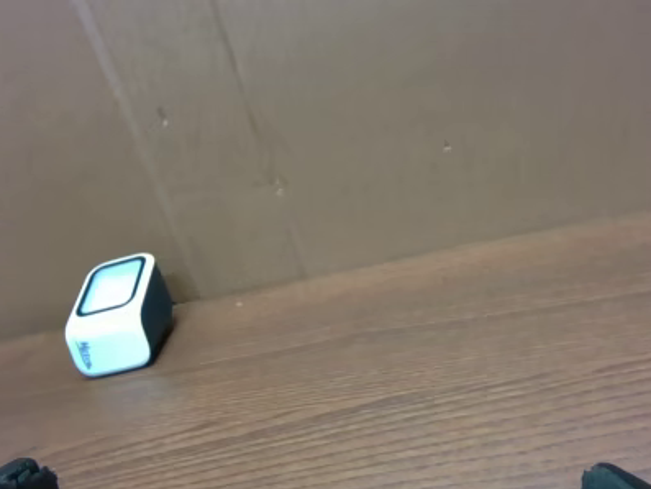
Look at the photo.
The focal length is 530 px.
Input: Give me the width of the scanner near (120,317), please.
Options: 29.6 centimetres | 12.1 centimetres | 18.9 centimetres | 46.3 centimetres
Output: 12.1 centimetres
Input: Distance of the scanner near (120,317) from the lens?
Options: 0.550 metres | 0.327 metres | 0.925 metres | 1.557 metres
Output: 0.550 metres
